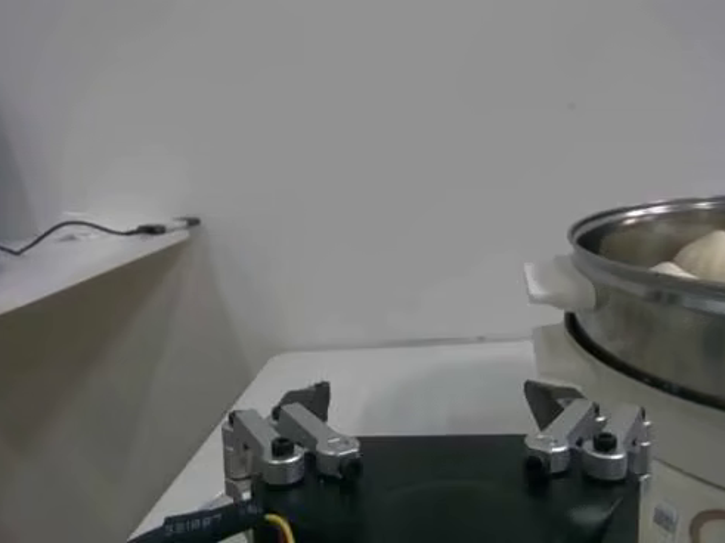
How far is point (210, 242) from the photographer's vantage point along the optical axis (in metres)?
0.744

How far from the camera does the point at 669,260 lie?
435 mm

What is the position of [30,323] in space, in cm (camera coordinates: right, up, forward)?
(-53.7, -8.5, 82.9)

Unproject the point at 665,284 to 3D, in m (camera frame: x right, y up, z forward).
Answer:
(0.171, -0.007, 0.258)

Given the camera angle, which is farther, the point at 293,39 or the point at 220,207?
the point at 220,207

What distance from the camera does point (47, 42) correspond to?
71.1 centimetres

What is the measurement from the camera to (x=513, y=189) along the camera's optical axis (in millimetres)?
646

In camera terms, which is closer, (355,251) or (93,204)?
(355,251)

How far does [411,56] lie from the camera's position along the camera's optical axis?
625 millimetres

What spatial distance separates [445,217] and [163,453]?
62.6cm

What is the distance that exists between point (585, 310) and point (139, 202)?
2.145 ft

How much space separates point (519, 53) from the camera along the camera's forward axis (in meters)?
0.599

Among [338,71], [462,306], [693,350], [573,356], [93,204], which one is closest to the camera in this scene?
[693,350]

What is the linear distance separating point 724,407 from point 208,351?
0.701m

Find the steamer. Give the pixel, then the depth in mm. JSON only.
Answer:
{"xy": [724, 332], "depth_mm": 239}

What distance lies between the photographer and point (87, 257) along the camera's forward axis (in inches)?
23.05

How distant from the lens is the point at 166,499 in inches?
18.68

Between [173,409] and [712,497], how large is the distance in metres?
0.770
